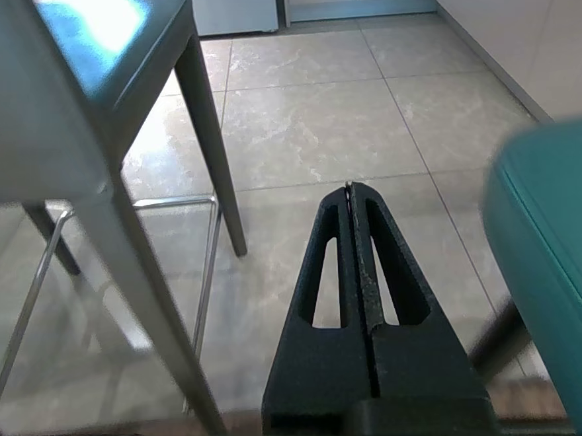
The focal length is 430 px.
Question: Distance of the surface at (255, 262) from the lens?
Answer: 0.973 m

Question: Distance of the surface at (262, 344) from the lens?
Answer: 0.822 m

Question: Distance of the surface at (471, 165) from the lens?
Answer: 1.144 m

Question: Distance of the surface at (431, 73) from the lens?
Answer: 1.539 m

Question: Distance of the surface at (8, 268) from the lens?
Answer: 1.017 m

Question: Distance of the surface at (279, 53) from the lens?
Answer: 1.785 m

